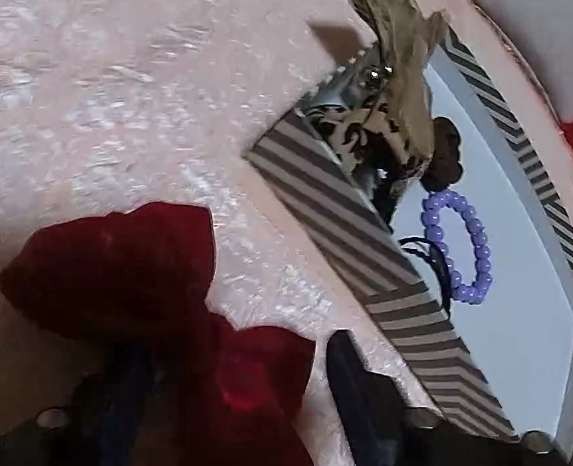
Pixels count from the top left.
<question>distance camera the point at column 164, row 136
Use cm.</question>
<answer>Close to 14.7 centimetres.</answer>
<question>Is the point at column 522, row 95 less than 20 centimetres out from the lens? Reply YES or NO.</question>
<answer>NO</answer>
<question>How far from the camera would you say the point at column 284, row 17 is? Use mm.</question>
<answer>About 217 millimetres from the camera.</answer>
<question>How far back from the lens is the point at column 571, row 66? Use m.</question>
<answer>Depth: 0.703 metres.</answer>
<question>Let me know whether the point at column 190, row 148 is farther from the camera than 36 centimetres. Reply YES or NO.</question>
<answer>NO</answer>
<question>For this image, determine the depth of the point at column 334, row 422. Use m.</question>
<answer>I'd say 0.150 metres.</answer>
